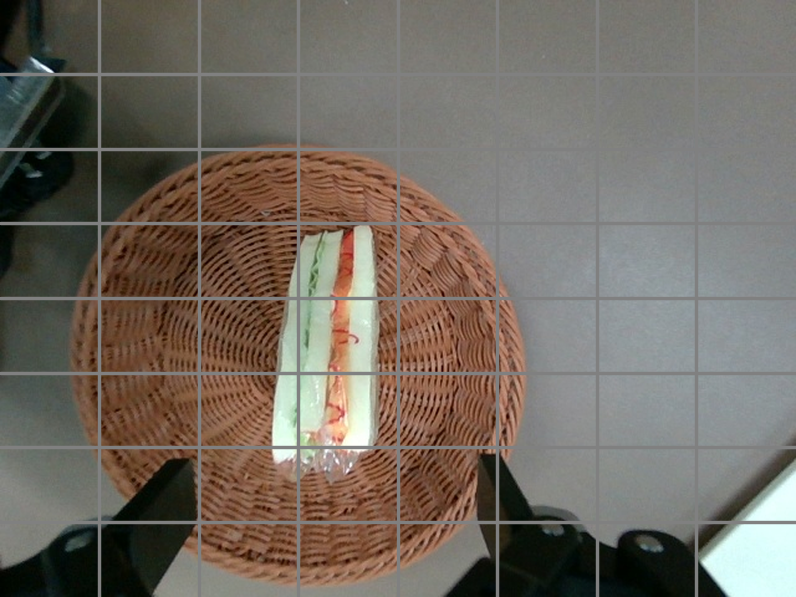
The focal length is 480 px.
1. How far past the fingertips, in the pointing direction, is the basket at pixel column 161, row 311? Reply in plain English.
0.189 metres more.
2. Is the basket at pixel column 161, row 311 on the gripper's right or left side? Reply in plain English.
Left, as far as I can tell.
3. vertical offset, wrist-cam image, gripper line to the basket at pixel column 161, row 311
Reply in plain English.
Around 0.017 metres up, I think.
